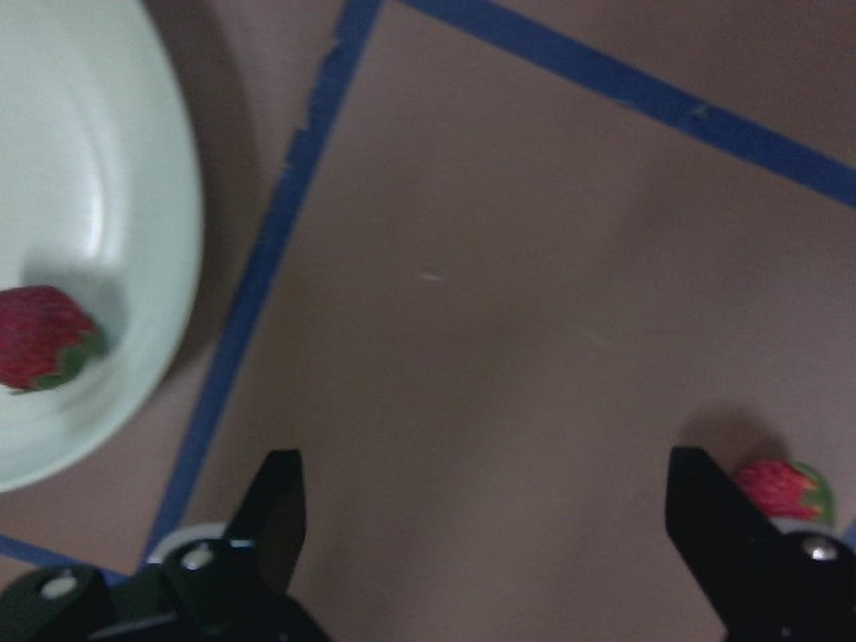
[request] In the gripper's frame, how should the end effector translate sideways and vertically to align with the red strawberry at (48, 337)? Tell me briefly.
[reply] Move the gripper 12.5 centimetres left and 2.8 centimetres up.
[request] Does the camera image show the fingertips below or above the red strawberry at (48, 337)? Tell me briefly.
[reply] In the camera image, the fingertips are below the red strawberry at (48, 337).
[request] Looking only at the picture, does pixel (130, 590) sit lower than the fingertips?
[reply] Yes.
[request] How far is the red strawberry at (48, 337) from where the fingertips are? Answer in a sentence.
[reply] The Euclidean distance from the gripper fingertips to the red strawberry at (48, 337) is 13.1 centimetres.
